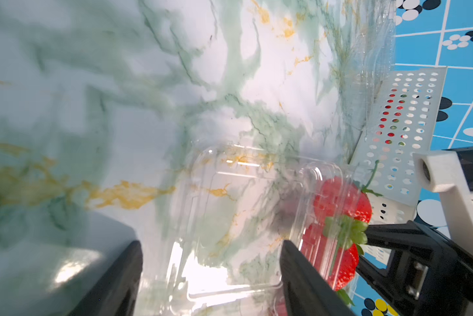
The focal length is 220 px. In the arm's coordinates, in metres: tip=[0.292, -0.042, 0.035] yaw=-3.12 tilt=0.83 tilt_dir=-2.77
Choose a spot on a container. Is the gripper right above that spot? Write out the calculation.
Container: at (245, 200)
Going straight down, the gripper lands at: (173, 227)
Gap right in the image ≈ 0.060 m
Gap up in the image ≈ -0.009 m, ignoring height (the point only appears above the landing spot because of the viewpoint)
Image right, in the arm's axes = (cos(yaw), sin(yaw)) = (cos(-3.12), sin(-3.12)) = (-1.000, -0.022)
Image up, in the arm's axes = (-sin(yaw), cos(yaw)) = (0.022, -1.000)
Move = gap right * image right + gap up * image up = 0.060 * (-1.000, -0.022) + (-0.009) * (0.022, -1.000) = (-0.060, 0.008) m
Goal = tip + move = (0.292, -0.042) + (-0.060, 0.008) = (0.232, -0.034) m
Length of the move = sqrt((-0.060)^2 + 0.008^2) = 0.061 m
Lined up (within 0.02 m)? 0.061 >= 0.02, so no
